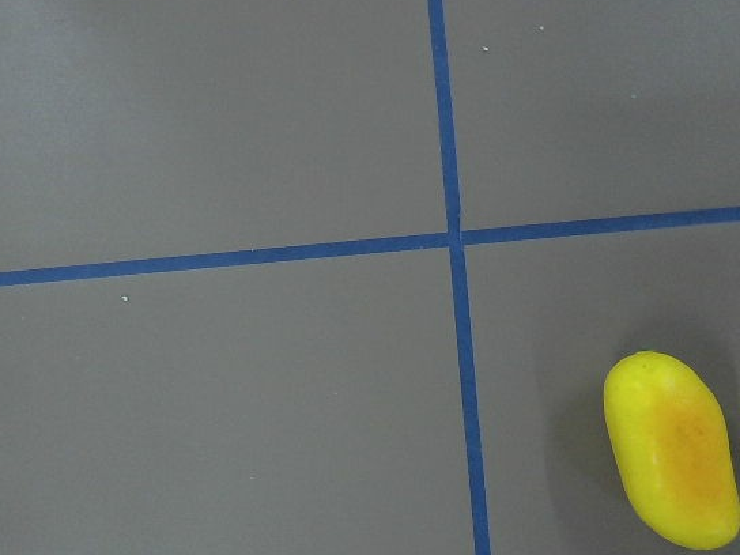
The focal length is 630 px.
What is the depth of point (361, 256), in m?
0.43
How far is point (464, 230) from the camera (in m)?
0.42
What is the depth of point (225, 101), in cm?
43.8
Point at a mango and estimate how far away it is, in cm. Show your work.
Pixel: (672, 449)
Edges: (648, 350), (696, 549)
Size in the image = √((696 - 648)² + (549 - 350)²) = 205 px
Actual size ≈ 11.5 cm
Depth = focal length × actual size / size in the image = 630 × 11.5 / 205 = 35.3 cm
